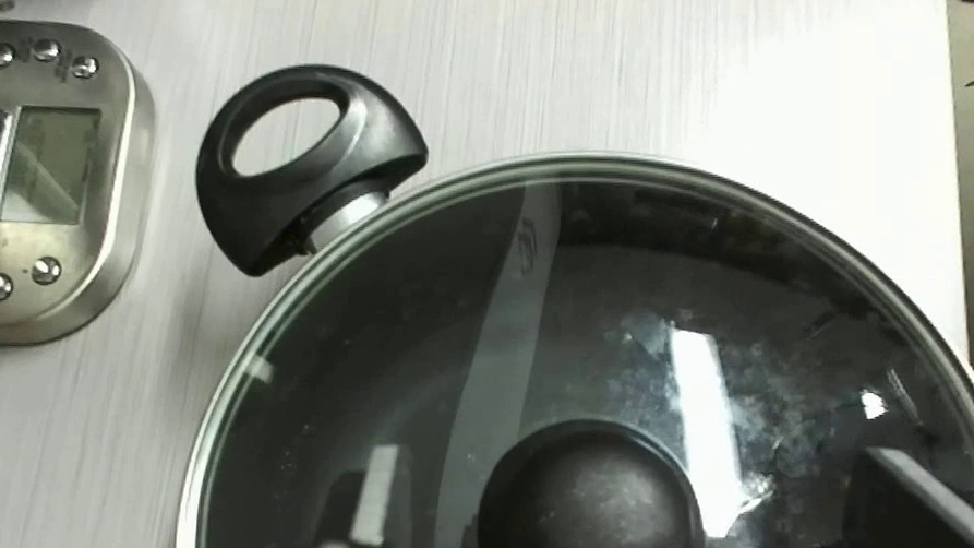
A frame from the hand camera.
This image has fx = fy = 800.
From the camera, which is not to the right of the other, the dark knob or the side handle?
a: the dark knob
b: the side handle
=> b
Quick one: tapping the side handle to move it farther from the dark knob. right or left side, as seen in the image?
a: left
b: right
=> b
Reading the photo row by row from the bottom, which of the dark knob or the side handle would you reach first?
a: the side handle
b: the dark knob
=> b
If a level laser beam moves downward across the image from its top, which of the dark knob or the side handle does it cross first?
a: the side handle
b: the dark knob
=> a
